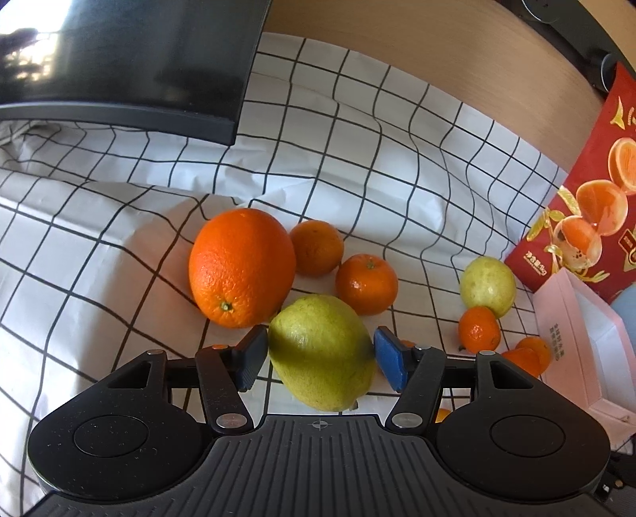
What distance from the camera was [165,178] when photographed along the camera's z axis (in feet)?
0.820

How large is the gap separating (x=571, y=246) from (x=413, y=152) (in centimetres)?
25.4

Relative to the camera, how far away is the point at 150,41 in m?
0.135

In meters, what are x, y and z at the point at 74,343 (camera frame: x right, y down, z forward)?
(-0.126, 0.042, 0.112)

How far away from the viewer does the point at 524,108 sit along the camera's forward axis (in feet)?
0.870

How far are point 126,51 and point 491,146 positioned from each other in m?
0.386

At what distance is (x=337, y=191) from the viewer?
26.8cm

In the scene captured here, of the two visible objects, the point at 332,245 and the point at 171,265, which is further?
the point at 332,245

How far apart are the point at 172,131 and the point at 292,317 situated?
0.150m

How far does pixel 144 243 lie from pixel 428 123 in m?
0.309

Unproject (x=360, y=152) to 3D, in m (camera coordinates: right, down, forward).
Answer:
(0.041, -0.106, 0.272)

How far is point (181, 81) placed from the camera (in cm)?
15.4

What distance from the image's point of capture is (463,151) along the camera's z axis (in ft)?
1.035

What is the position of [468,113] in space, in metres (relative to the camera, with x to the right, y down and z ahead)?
(0.175, -0.173, 0.282)

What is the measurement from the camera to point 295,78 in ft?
0.870

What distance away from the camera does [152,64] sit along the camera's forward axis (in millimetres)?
145

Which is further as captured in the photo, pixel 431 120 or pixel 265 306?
pixel 431 120

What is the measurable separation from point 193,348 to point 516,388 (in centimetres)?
17.4

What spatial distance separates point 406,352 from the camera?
4.03 inches

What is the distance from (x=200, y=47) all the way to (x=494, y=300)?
308 mm

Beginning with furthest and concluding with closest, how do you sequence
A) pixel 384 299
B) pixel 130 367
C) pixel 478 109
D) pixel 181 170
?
pixel 478 109 > pixel 181 170 > pixel 384 299 > pixel 130 367

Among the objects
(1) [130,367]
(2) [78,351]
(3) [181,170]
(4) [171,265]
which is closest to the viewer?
(1) [130,367]

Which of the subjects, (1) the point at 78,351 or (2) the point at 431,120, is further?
(2) the point at 431,120
